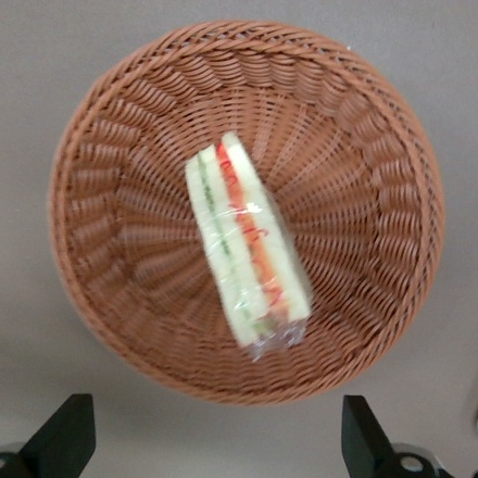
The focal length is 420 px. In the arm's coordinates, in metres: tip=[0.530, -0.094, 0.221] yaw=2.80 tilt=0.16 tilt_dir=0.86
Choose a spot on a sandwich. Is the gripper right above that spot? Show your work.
Sandwich: at (248, 253)
Where the gripper would land: (241, 301)
Gap right in the picture ≈ 0.003 m
Gap up in the picture ≈ 0.024 m
Picture right, in the arm's axes = (cos(yaw), sin(yaw)) = (cos(2.80), sin(2.80)) = (-0.942, 0.335)
Picture up, in the arm's axes = (-sin(yaw), cos(yaw)) = (-0.335, -0.942)
Move = gap right * picture right + gap up * picture up = 0.003 * (-0.942, 0.335) + 0.024 * (-0.335, -0.942) = (-0.011, -0.022) m
Goal = tip + move = (0.530, -0.094) + (-0.011, -0.022) = (0.519, -0.116) m
Length of the move = sqrt((-0.011)^2 + (-0.022)^2) = 0.025 m
Lined up (within 0.02 m)? 0.025 >= 0.02, so no
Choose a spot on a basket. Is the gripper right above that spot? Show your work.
Basket: at (359, 163)
Where the gripper would land: (241, 301)
Gap right in the picture ≈ 0.084 m
Gap up in the picture ≈ 0.073 m
Picture right, in the arm's axes = (cos(yaw), sin(yaw)) = (cos(2.80), sin(2.80)) = (-0.942, 0.335)
Picture up, in the arm's axes = (-sin(yaw), cos(yaw)) = (-0.335, -0.942)
Move = gap right * picture right + gap up * picture up = 0.084 * (-0.942, 0.335) + 0.073 * (-0.335, -0.942) = (-0.104, -0.041) m
Goal = tip + move = (0.530, -0.094) + (-0.104, -0.041) = (0.426, -0.135) m
Length of the move = sqrt((-0.104)^2 + (-0.041)^2) = 0.112 m
Lined up (within 0.02 m)? 0.112 >= 0.02, so no
